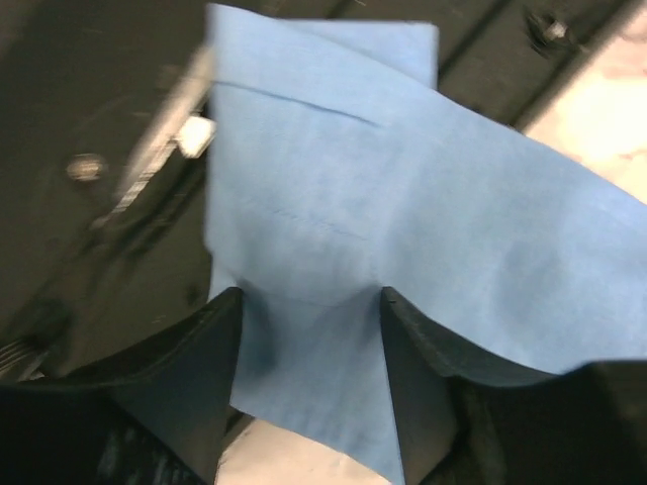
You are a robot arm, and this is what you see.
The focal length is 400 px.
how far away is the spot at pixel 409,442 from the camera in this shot About 97 mm.
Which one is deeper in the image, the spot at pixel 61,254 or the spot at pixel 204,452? The spot at pixel 61,254, it's more distant.
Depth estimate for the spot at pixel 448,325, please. I'd say 156 mm.
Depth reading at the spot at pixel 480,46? Depth: 139 mm.
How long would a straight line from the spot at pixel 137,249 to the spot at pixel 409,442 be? 120 mm or so.
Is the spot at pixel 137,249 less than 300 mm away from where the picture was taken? Yes.
